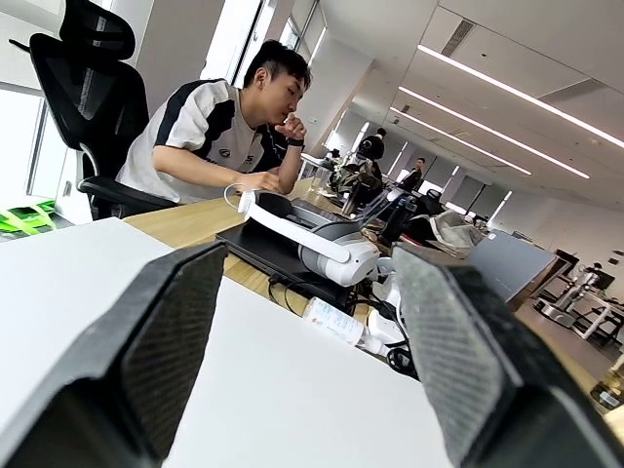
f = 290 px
Distance from camera: which is greater, pixel (83, 113) or pixel (448, 349)? Answer: pixel (83, 113)
Would you say pixel (139, 244) is behind pixel (225, 399), depth-wise, from the camera's view? Return a boolean. Answer: true
whats closer to the camera pixel (340, 436) or pixel (453, 290) Answer: pixel (453, 290)
depth of pixel (168, 421) Answer: 6.6 centimeters
How far would I have to move to get from pixel (448, 349) to pixel (340, 436) in a straight line? Answer: 26.6 centimeters
